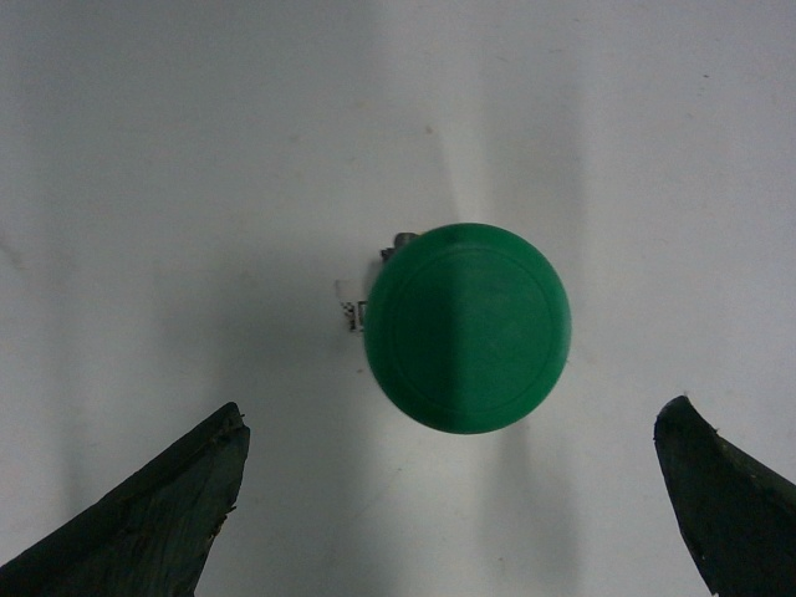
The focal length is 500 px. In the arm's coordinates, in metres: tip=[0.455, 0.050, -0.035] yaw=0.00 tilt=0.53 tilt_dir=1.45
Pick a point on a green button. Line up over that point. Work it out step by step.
Green button: pixel (468, 326)
Where the gripper would land: (451, 423)
Error right in the picture ≈ 0.001 m
Error up in the picture ≈ 0.020 m
Picture right, in the arm's axes = (cos(yaw), sin(yaw)) = (cos(0.00), sin(0.00)) = (1.000, 0.000)
Picture up, in the arm's axes = (-sin(yaw), cos(yaw)) = (0.000, 1.000)
Move = error right × picture right + error up × picture up = 0.001 × (1.000, 0.000) + 0.020 × (0.000, 1.000) = (0.001, 0.020) m
Goal = tip + move = (0.455, 0.050) + (0.001, 0.020) = (0.456, 0.070) m
Length of the move = √(0.001² + 0.020²) = 0.02002 m
Lined up before moving (within 0.02 m)? 0.02002 ≥ 0.02, so no
